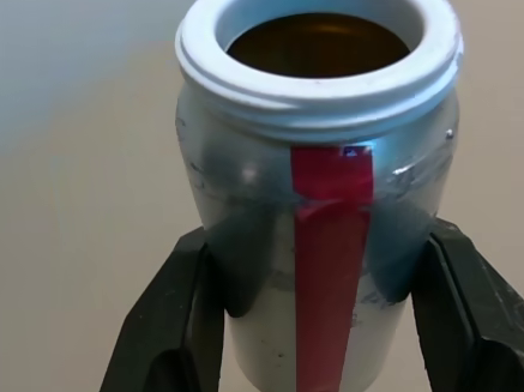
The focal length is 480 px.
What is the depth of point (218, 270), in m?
0.099
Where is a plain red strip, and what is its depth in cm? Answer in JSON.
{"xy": [332, 178], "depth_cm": 6.8}
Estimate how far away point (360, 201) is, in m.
0.070
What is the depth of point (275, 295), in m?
0.088
